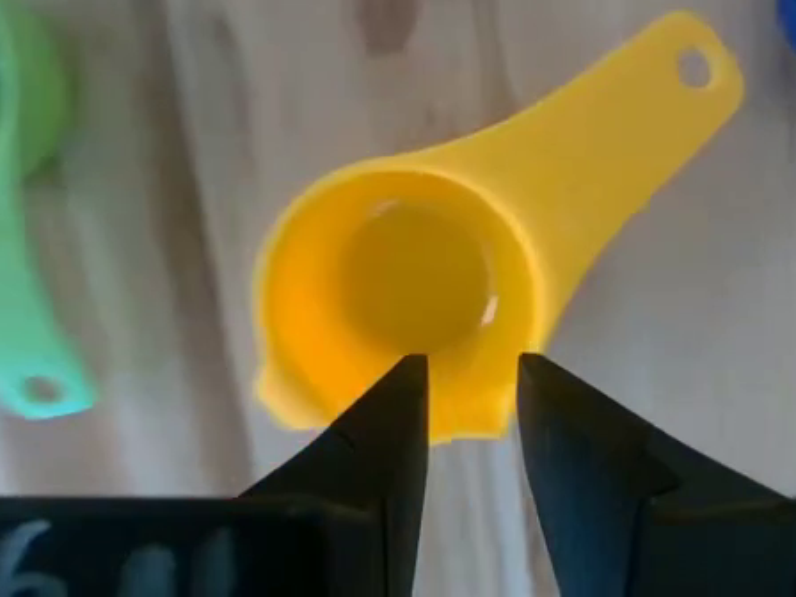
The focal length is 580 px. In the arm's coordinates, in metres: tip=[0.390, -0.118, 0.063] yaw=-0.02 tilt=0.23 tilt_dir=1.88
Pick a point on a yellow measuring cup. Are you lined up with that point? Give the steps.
Yellow measuring cup: pixel (405, 295)
Where the gripper would land: (477, 316)
Gap right in the picture ≈ -0.022 m
Gap up in the picture ≈ 0.007 m
Picture right, in the arm's axes = (cos(yaw), sin(yaw)) = (cos(-0.02), sin(-0.02)) = (1.000, -0.020)
Picture up, in the arm's axes = (-sin(yaw), cos(yaw)) = (0.020, 1.000)
Move = gap right · picture right + gap up · picture up = -0.022 · (1.000, -0.020) + 0.007 · (0.020, 1.000) = (-0.022, 0.007) m
New position = tip + move = (0.390, -0.118) + (-0.022, 0.007) = (0.368, -0.111) m
Distance to move = √((-0.022)² + 0.007²) = 0.023 m
Lined up (within 0.02 m)? 0.023 ≥ 0.02, so no
